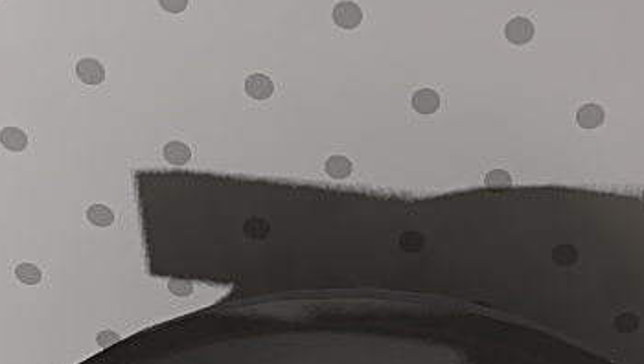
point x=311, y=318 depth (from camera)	10.6 cm
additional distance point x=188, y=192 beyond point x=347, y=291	2.3 cm
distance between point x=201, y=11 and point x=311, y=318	3.9 cm
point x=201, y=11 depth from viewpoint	11.9 cm
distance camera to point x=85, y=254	13.8 cm
